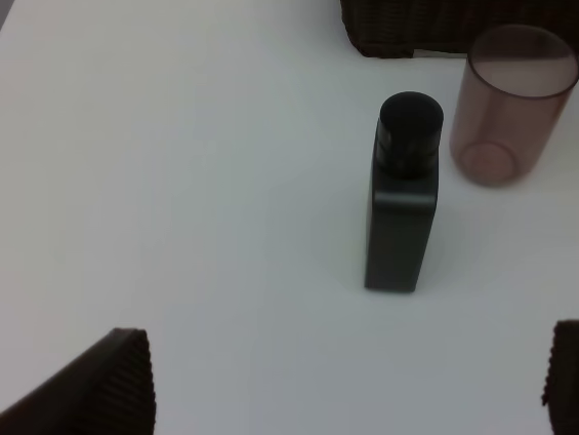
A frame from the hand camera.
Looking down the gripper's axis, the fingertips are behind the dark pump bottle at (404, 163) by nineteen centimetres.
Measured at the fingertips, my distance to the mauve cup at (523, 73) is thirty-two centimetres.
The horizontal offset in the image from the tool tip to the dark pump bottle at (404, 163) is three centimetres to the right.
